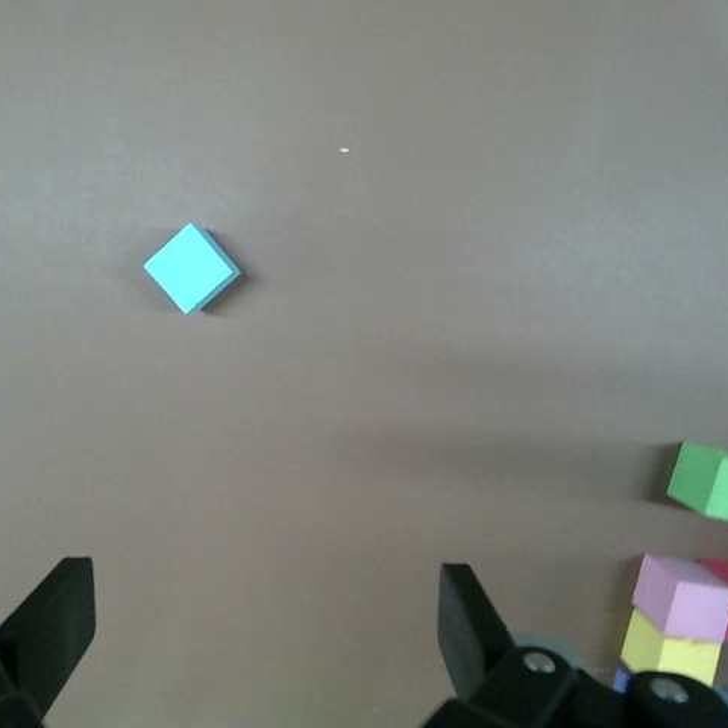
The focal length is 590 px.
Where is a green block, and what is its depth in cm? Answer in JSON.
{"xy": [719, 484], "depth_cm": 56.5}
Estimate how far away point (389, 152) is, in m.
0.575
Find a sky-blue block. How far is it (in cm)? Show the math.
Position in the image: (190, 266)
Endpoints: (168, 241), (215, 295)
Apparent size = √((215 − 168)² + (295 − 241)²) = 72 px
Physical size ≈ 6.4 cm
Distance = focal length × physical size / apparent size = 590 × 6.4 / 72 = 52.4 cm
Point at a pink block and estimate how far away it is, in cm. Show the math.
Position in the image: (680, 595)
Endpoints: (675, 636), (693, 562)
Apparent size = √((693 − 675)² + (636 − 562)²) = 76 px
Physical size ≈ 8.0 cm
Distance = focal length × physical size / apparent size = 590 × 8.0 / 76 = 62.1 cm
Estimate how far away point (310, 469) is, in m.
0.626
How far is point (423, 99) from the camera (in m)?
0.568
